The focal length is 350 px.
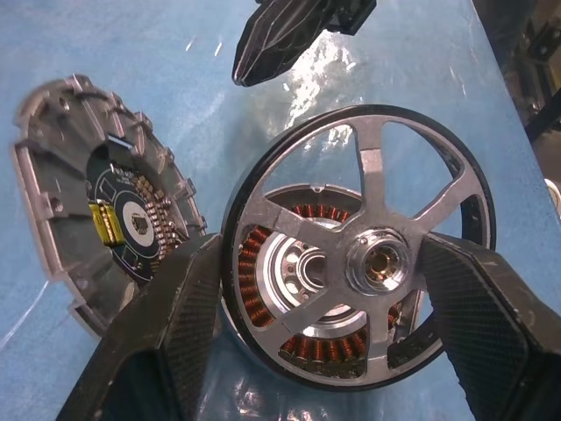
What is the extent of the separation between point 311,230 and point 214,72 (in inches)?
8.77

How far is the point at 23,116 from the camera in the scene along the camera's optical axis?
0.299ft

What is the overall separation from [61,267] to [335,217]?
119 millimetres

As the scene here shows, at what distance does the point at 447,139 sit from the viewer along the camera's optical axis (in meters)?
0.10

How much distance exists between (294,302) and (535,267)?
0.15 meters

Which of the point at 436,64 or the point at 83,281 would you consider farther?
the point at 436,64

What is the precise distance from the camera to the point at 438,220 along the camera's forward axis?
0.10m

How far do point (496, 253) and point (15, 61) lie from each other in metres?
0.34

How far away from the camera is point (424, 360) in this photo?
11.8 centimetres

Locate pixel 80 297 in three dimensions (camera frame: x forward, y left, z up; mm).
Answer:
(80, 48, -20)

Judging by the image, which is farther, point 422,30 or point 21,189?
point 422,30

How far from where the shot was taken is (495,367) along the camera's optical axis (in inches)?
2.64

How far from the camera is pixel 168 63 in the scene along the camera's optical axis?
0.28 metres

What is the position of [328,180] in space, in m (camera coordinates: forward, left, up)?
(0.224, -0.030, 0.022)

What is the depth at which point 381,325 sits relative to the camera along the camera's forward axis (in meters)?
0.11

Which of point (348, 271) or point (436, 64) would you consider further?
point (436, 64)

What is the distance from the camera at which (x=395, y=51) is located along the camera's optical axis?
0.32 meters
